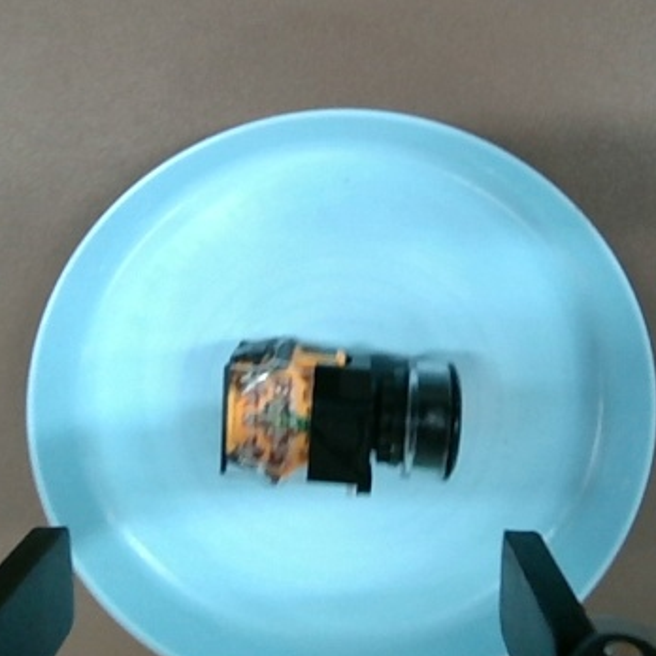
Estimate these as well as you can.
Tell me the distance between the camera and the orange switch at pixel <336, 421>. Answer in cm. Number only.
20.3
whats the distance gripper tips -> the blue plate at pixel <477, 230>
Answer in cm. Number only.
11.1
Does the orange switch at pixel <336, 421> lie left or right of the jaws?
right
Up-down offset from the TCP line to the orange switch at pixel <336, 421>, per the wrist camera (cm)? Number only. Use signs: + is up.
+2.4
